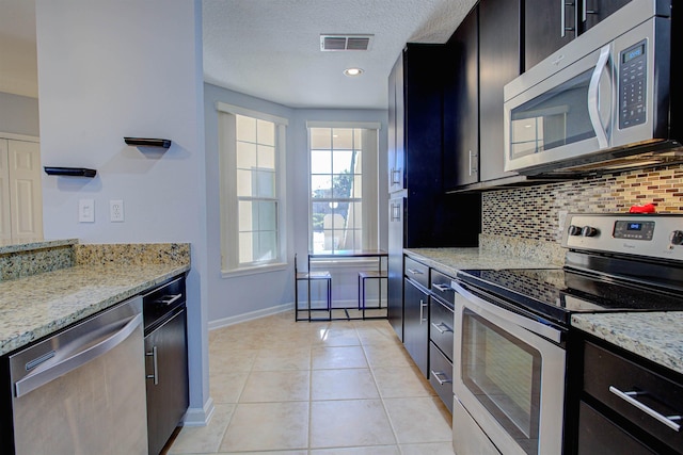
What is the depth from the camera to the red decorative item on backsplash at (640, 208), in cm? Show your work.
Edge pixels: (629, 208), (655, 208)
True size across the view ≈ 10.2 cm
Size in pixels = 655 − 629 = 26 px
Focal length ≈ 330 px
Distance = focal length × true size ÷ size in pixels = 330 × 10.2 ÷ 26 = 129.5 cm
